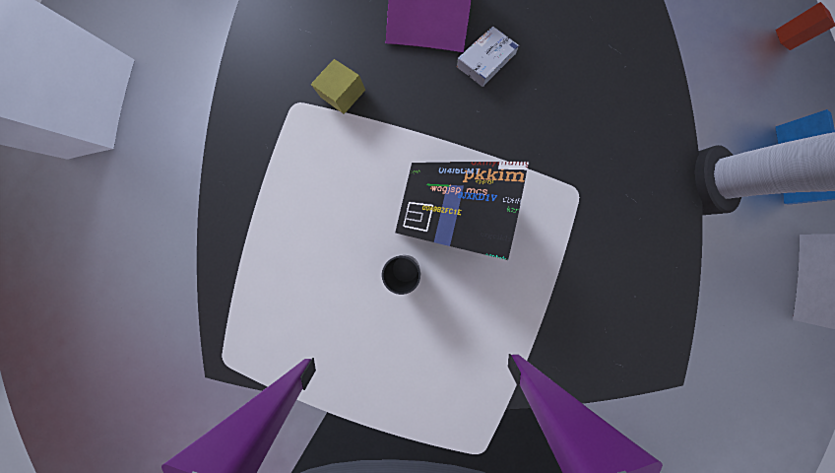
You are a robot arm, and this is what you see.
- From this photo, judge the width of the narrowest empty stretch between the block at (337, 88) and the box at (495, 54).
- 10.2 centimetres
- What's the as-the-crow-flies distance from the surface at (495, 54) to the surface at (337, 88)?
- 16.8 centimetres
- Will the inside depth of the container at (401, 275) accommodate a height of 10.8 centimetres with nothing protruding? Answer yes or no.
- No
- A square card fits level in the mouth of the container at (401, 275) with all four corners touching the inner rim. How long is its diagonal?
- 2.9 centimetres
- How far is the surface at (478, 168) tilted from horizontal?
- 47 degrees
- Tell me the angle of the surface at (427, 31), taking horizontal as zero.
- 43 degrees
